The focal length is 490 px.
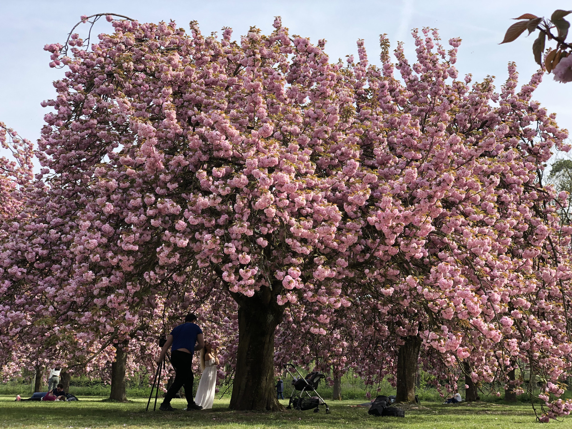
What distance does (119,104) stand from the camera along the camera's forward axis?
29.1 feet

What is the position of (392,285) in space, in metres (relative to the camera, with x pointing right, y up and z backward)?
(2.01, -1.35, -9.23)

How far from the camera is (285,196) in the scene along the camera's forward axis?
25.5 feet

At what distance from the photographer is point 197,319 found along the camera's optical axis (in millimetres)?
14625

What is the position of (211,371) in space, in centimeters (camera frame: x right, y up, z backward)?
(-162, -340, -1062)

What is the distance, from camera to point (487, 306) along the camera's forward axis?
337 inches

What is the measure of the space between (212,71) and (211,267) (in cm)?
394

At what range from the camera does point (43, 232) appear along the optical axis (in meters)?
9.41

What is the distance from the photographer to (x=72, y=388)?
1240 inches

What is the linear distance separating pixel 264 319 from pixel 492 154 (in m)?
5.97

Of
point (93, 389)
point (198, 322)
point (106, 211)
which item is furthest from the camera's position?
point (93, 389)

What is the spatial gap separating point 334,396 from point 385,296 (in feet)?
63.9

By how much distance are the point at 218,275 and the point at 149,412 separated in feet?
10.1

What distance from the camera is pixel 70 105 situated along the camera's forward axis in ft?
32.5

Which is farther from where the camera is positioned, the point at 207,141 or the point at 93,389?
the point at 93,389

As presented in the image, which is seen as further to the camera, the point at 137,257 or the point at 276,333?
the point at 276,333

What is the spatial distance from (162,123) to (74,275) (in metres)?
3.07

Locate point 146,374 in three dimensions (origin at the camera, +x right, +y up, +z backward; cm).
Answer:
(-691, -792, -2430)

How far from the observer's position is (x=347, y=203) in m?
8.58

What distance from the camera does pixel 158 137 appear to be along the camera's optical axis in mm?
8664

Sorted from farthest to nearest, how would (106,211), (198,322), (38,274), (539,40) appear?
(198,322) → (38,274) → (106,211) → (539,40)

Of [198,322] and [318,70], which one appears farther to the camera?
[198,322]

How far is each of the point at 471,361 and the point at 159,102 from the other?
9.30 m
